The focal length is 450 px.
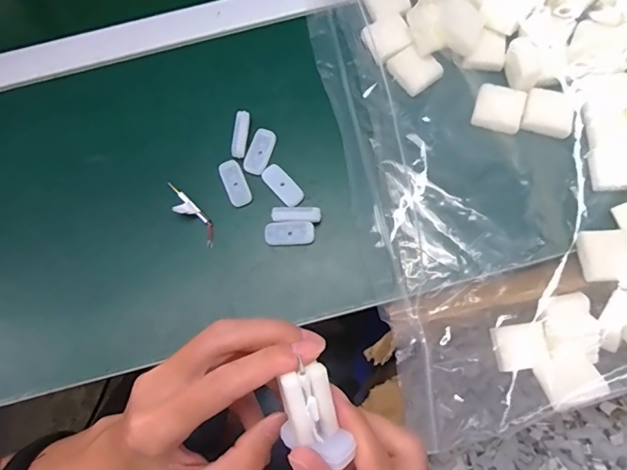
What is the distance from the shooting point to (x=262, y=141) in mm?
419

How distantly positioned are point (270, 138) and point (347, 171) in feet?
0.258

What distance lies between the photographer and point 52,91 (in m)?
0.473

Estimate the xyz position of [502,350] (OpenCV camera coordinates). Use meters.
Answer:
(0.156, 0.095, 0.373)

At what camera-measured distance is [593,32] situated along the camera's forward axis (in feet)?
1.347

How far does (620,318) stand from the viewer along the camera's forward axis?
35.8cm

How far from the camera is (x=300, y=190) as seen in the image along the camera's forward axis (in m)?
0.409

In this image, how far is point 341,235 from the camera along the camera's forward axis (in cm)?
39.8

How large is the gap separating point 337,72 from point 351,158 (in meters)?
0.096

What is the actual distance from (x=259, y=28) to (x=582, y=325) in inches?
16.09

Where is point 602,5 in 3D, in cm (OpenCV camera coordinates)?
(26.3, -20.9, 41.2)

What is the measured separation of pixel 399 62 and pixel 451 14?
58 mm

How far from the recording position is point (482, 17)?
1.376 feet

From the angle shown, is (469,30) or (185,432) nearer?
(185,432)

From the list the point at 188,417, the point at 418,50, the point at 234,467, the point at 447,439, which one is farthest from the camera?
the point at 418,50

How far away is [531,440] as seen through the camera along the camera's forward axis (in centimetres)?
64.0

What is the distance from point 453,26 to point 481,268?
0.219 meters

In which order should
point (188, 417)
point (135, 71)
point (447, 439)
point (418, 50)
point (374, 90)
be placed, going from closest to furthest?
point (188, 417), point (447, 439), point (374, 90), point (418, 50), point (135, 71)

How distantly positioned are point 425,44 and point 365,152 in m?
0.116

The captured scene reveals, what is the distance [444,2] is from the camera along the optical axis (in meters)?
0.409

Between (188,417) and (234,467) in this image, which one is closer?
(188,417)

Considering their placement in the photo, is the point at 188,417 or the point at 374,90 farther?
the point at 374,90

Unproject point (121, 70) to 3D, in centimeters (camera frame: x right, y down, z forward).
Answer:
(-19.8, -17.0, 46.8)
